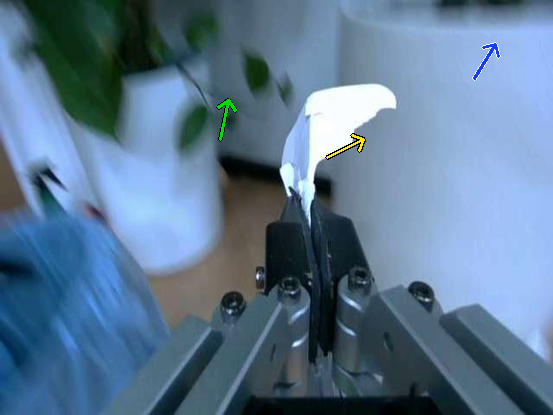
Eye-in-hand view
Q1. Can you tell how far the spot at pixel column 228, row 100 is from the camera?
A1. 1.115 m

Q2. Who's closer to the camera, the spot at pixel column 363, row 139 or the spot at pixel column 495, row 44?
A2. The spot at pixel column 495, row 44

